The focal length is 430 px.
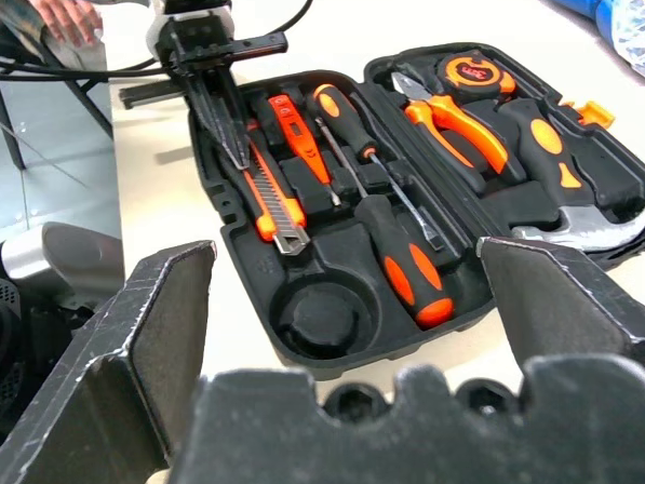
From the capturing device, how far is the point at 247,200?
0.880 ft

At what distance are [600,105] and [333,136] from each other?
0.260 metres

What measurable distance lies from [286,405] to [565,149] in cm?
32.7

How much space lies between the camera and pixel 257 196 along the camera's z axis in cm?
26.9

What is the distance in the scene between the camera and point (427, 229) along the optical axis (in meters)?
0.268

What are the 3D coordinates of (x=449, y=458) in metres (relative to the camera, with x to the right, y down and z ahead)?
(0.012, 0.021, 0.040)

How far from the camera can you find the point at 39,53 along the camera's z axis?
108.0cm

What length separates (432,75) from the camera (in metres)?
0.367

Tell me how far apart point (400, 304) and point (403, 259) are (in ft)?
0.092

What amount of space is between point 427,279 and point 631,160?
188 millimetres

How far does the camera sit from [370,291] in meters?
0.237

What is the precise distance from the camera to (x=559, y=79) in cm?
41.6

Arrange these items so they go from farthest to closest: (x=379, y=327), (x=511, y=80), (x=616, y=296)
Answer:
(x=511, y=80)
(x=379, y=327)
(x=616, y=296)

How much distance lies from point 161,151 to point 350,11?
0.958 feet

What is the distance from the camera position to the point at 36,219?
4.332 feet

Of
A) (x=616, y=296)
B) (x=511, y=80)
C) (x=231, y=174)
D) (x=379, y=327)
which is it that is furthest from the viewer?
(x=511, y=80)

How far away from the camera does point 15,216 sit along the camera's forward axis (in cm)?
132.3

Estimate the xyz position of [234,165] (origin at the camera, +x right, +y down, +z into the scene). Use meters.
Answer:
(-0.058, -0.050, 0.282)

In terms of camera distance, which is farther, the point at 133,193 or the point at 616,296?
the point at 133,193

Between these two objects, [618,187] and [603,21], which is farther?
[603,21]

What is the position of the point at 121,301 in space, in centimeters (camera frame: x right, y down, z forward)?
(-3.1, 0.9, 6.5)

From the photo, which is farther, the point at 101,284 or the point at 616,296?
the point at 101,284

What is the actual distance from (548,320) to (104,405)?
0.073 meters
